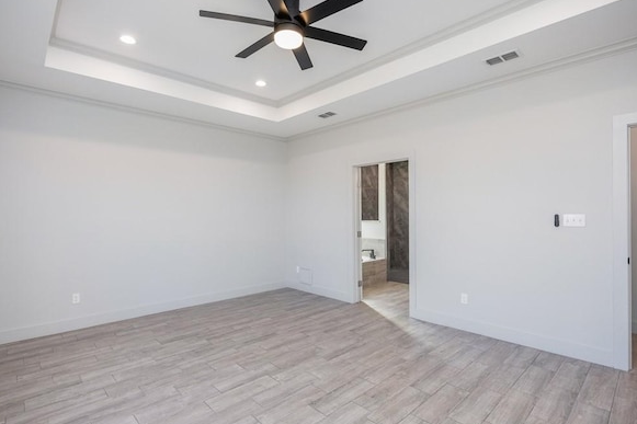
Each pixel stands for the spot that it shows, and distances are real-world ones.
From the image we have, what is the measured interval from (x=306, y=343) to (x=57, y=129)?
150 inches

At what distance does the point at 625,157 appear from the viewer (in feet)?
9.47

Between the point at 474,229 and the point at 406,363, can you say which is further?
the point at 474,229

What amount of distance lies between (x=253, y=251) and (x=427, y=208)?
3.03 meters

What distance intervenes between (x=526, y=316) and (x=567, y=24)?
2658 millimetres

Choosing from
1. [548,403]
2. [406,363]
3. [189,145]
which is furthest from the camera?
[189,145]

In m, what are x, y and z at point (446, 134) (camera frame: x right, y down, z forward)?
(1.55, -0.94, 4.04)

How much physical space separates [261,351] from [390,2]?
11.1 feet

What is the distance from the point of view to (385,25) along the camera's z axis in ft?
9.85

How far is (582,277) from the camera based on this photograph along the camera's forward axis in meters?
3.09

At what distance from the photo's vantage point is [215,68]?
150 inches

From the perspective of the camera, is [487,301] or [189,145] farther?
[189,145]

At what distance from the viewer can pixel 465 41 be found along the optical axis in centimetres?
304

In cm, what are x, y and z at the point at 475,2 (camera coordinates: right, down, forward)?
(125, -167, 270)

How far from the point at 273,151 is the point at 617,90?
4675 millimetres

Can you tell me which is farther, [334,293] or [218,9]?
[334,293]

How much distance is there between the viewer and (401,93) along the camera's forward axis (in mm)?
3960

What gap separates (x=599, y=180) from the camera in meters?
3.01

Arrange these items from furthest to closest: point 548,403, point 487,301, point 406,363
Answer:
point 487,301 > point 406,363 > point 548,403

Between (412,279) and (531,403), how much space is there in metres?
2.03

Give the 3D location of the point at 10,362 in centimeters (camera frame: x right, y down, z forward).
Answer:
(-293, 143, 308)

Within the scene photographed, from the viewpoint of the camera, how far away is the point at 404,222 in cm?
697

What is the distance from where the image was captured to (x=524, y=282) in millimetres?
3426
